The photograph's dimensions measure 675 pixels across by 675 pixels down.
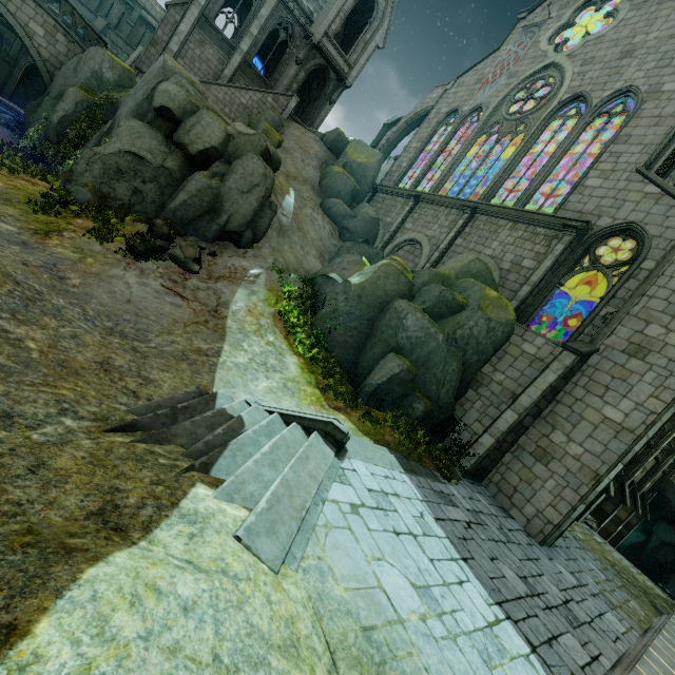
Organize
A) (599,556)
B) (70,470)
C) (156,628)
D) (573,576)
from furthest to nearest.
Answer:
(599,556), (573,576), (70,470), (156,628)

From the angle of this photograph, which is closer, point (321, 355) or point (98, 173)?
point (321, 355)

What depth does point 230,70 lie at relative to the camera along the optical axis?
24438 mm

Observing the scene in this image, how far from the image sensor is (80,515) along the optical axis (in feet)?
9.95

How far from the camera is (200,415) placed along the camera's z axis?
6.28 metres

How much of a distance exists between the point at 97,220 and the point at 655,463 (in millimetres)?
39575

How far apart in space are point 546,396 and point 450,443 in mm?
3729

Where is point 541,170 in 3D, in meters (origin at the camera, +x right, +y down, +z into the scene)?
(10.09, -8.27, 16.69)

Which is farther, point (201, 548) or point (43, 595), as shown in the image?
point (201, 548)

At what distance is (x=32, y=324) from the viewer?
6188 millimetres

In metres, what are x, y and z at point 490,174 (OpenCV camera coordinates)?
(14.05, -14.91, 30.89)

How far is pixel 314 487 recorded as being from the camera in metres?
5.40

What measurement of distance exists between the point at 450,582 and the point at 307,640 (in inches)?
141

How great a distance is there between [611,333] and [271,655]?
45.8ft

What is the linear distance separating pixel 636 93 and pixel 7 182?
84.1 ft

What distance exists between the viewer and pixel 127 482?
3770mm

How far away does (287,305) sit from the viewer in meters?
14.0

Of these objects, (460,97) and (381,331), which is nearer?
(381,331)

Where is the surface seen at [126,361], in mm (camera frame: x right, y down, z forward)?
(-4508, 506, 7195)

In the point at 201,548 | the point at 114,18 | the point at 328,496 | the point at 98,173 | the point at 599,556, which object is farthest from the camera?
the point at 114,18

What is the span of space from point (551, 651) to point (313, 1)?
36780 mm

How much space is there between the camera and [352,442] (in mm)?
8156

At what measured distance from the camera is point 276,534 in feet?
13.1
